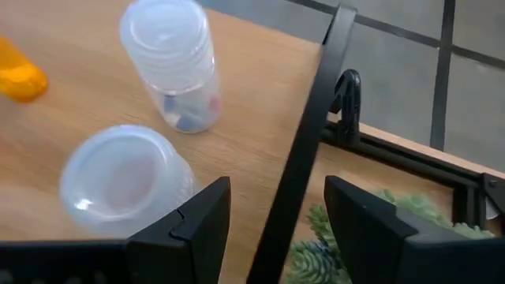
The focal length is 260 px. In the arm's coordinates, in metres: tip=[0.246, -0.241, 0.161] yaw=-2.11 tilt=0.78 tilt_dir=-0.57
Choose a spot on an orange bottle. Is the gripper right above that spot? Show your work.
Orange bottle: at (24, 80)
Going straight down, the gripper lands at: (282, 186)
Offset right in the picture ≈ -0.133 m
Offset up in the picture ≈ 0.055 m
Picture right, in the arm's axes = (cos(yaw), sin(yaw)) = (cos(-2.11), sin(-2.11)) = (-0.513, -0.858)
Picture up, in the arm's axes = (-sin(yaw), cos(yaw)) = (0.858, -0.513)
Move = offset right · picture right + offset up · picture up = -0.133 · (-0.513, -0.858) + 0.055 · (0.858, -0.513) = (0.115, 0.086) m
Target = tip + move = (0.246, -0.241) + (0.115, 0.086) = (0.361, -0.155) m
Distance to move = √(0.115² + 0.086²) = 0.144 m
Lined up (within 0.02 m)? 0.144 ≥ 0.02, so no
